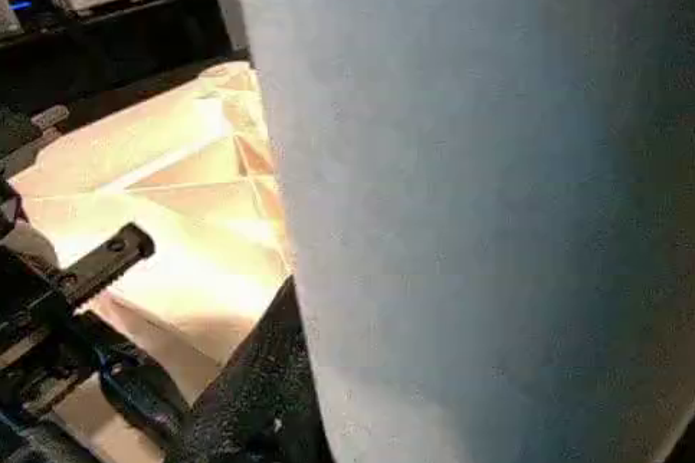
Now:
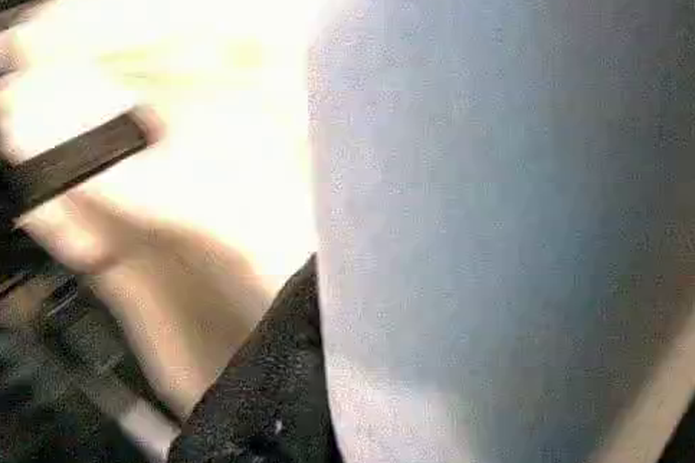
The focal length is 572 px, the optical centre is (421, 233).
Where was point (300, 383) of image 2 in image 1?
on the gripper
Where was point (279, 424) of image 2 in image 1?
on the gripper
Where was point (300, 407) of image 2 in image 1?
on the gripper
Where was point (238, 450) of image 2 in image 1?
on the gripper
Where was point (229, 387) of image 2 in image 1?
on the gripper
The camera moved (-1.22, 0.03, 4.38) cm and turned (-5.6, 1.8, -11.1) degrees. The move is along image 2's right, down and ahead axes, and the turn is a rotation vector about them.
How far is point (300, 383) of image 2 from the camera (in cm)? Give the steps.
Match in image 1: it moves with the camera, so can't triangulate
Estimated depth ≈ 7.1 cm
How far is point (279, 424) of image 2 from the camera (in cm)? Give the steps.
Match in image 1: it moves with the camera, so can't triangulate
Estimated depth ≈ 6.5 cm
